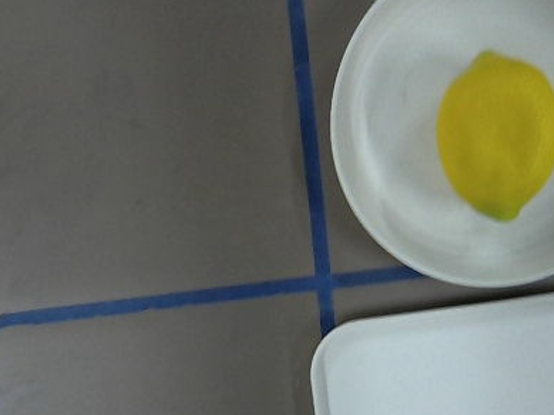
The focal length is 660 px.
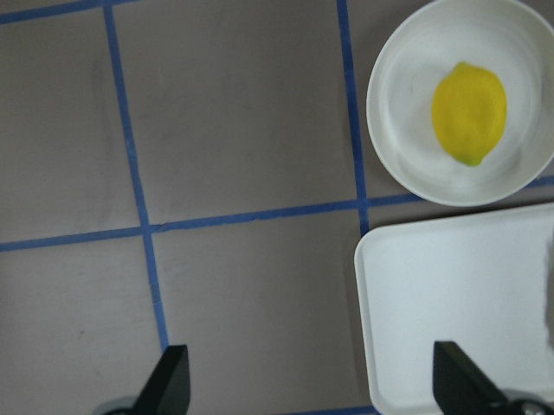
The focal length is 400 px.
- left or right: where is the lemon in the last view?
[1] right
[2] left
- [1]
